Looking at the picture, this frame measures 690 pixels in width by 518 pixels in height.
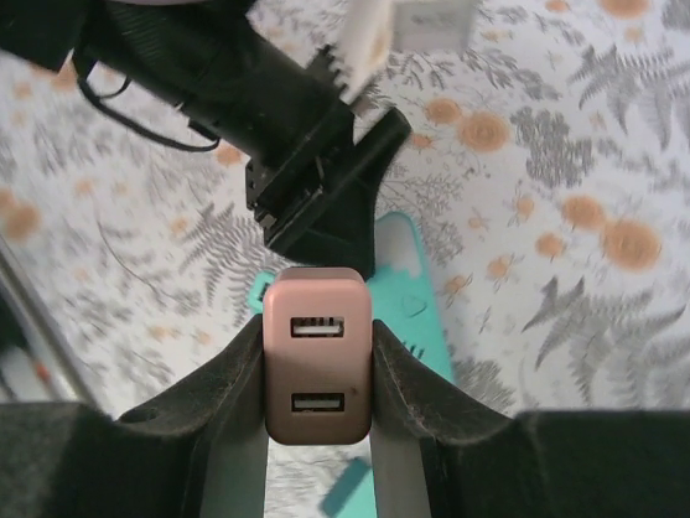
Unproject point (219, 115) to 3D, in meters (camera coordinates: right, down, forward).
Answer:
(-0.063, -0.072, 0.243)

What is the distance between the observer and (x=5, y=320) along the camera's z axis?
0.407 metres

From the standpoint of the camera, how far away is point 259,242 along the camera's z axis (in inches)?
16.19

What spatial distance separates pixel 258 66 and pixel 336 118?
1.78 inches

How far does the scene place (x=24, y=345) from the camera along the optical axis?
40.2 cm

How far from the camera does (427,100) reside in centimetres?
44.7

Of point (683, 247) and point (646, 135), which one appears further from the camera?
point (646, 135)

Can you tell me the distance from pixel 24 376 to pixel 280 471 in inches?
17.17

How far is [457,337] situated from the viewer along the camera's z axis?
0.358m

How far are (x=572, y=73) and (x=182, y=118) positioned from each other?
0.366m

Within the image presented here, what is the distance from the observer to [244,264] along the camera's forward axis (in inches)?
15.92

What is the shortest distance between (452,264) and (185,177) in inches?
10.04

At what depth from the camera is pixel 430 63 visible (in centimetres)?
46.5

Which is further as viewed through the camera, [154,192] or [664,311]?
[154,192]

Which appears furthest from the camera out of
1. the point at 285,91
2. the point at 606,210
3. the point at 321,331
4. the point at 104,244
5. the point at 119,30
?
the point at 104,244

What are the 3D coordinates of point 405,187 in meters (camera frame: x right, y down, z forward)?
(0.051, -0.060, 0.414)

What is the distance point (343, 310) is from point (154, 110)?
0.452 metres

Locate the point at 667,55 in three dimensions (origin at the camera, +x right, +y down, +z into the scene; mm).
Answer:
(280, -177, 433)

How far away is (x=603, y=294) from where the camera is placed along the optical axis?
0.357 meters

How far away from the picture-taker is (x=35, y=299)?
1.372 ft

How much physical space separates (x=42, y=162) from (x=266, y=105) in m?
0.360

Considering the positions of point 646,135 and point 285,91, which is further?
point 646,135

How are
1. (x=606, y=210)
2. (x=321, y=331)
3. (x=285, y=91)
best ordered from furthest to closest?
1. (x=606, y=210)
2. (x=285, y=91)
3. (x=321, y=331)
